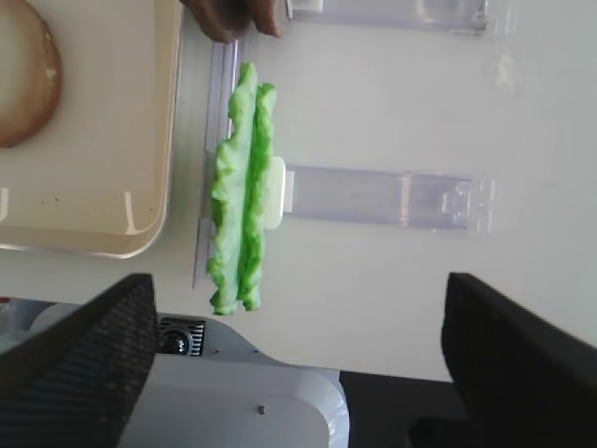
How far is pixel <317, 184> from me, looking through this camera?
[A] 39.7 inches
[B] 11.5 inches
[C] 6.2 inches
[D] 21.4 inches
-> B
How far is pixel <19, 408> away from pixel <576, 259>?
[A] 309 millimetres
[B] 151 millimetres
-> A
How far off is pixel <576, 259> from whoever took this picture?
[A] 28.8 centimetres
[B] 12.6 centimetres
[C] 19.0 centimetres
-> A
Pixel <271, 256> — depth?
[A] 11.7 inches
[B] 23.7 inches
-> A
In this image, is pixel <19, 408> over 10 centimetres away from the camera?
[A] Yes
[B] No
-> B
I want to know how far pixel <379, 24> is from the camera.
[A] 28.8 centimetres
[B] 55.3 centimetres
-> A
